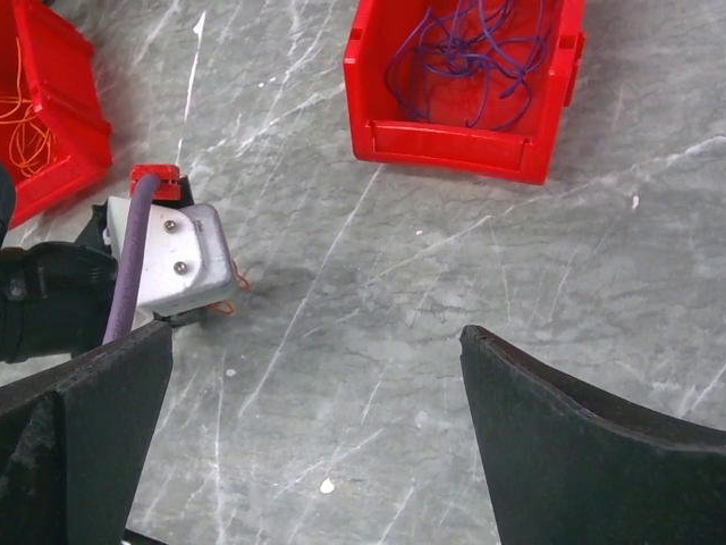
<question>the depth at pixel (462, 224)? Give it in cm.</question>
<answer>32.9 cm</answer>
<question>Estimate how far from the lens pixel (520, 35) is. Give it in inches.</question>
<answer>13.1 in</answer>
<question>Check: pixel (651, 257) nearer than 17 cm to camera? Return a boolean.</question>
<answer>False</answer>
